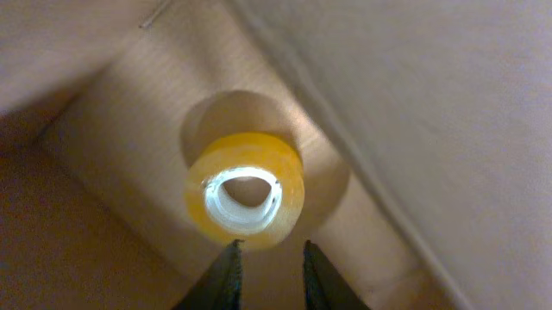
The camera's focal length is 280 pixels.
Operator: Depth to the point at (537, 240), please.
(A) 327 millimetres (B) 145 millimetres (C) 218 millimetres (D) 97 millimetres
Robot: (B)
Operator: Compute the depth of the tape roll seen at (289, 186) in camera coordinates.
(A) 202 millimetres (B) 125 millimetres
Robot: (B)
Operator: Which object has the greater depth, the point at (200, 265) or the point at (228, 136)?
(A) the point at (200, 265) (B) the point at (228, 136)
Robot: (A)
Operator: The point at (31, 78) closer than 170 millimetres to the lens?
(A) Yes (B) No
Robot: (A)
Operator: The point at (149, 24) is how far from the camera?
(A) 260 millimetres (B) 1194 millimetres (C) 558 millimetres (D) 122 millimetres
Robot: (D)
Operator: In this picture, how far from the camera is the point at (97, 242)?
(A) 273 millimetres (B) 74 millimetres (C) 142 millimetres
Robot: (C)
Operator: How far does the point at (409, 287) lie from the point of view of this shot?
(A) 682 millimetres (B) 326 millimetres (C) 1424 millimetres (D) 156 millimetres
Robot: (D)
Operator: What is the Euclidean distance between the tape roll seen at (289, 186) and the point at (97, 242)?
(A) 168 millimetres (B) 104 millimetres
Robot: (B)
